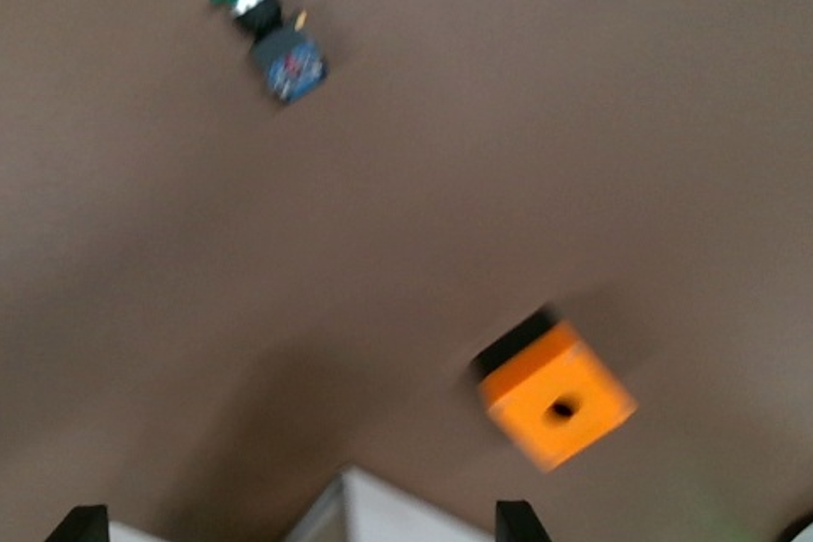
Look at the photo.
Gripper needs to go left or right to reach the orange box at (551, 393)?
right

How far away does the orange box sit from the point where this was shot in m? Leave out the unit.
0.462

